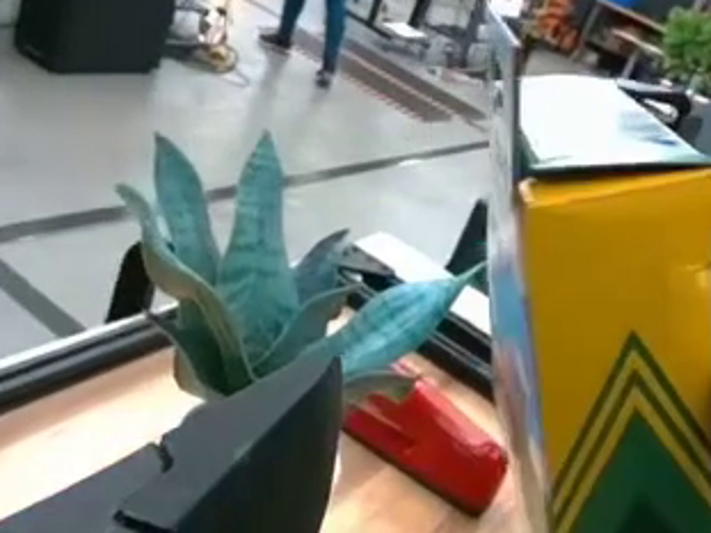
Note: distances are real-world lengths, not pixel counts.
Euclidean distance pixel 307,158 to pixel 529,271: 11.9 ft
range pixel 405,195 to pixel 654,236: 11.8 ft
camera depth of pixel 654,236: 0.3 ft
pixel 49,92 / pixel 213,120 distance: 2.3 ft
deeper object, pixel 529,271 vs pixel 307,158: Pixel 307,158
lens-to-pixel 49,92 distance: 10.8 ft
